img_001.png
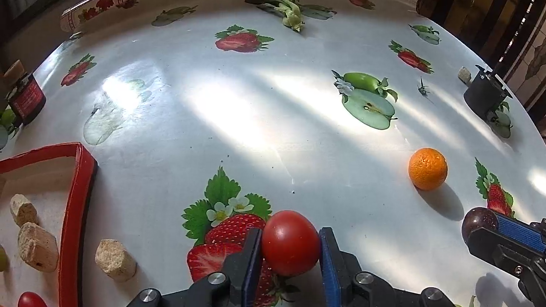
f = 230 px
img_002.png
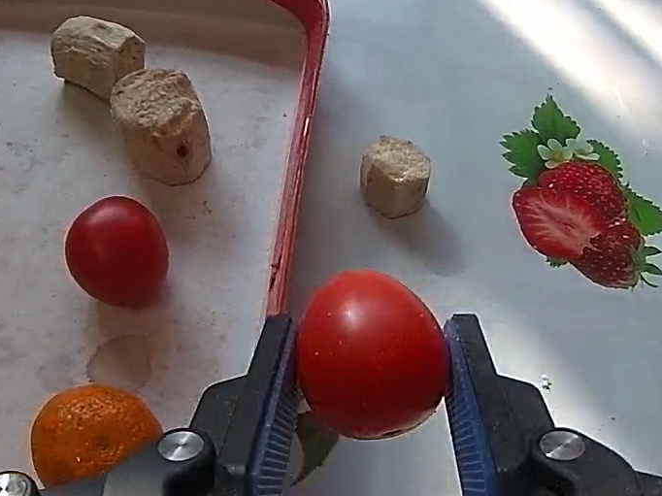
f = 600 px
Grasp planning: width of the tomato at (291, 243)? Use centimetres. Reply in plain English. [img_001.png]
The breadth of the tomato at (291, 243) is about 2.8 cm.
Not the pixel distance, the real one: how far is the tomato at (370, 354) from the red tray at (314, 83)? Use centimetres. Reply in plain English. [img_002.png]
Measured point to point, the tomato at (370, 354) and the red tray at (314, 83) are 12.5 cm apart.
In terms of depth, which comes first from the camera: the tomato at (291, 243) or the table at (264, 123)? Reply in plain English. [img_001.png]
Of the tomato at (291, 243) and the table at (264, 123), the one in front from the camera's view is the tomato.
